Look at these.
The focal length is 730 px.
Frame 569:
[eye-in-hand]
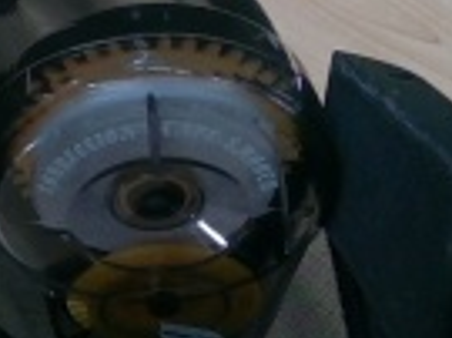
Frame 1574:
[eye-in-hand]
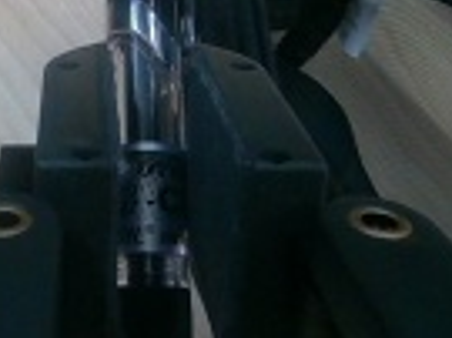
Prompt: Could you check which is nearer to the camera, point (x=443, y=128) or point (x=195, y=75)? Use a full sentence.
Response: Checking point (x=443, y=128) against point (x=195, y=75), the one with less depth is point (x=195, y=75).

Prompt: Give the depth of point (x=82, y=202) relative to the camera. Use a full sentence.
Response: Relative to the camera, point (x=82, y=202) sits at a depth of 77 mm.

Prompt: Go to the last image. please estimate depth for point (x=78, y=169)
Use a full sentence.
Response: In camera coordinates, point (x=78, y=169) has a depth of 76 mm.

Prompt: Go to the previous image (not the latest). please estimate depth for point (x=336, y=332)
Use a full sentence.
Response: The estimated depth of point (x=336, y=332) from the camera is 207 mm.

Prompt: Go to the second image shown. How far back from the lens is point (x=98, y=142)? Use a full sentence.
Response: Seen from the camera, point (x=98, y=142) lies at a depth of 80 mm.

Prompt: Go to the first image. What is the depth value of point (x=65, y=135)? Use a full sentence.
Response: The camera sees point (x=65, y=135) at a depth of 89 mm.

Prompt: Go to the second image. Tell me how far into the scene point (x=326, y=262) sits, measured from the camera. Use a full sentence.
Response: Seen from the camera, point (x=326, y=262) lies at a depth of 76 mm.

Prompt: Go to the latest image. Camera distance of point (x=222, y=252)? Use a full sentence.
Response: Point (x=222, y=252) lies at roughly 85 mm from the camera.

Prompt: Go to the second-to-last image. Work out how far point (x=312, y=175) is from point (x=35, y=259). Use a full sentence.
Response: Going straight from point (x=312, y=175) to point (x=35, y=259) covers 37 mm.

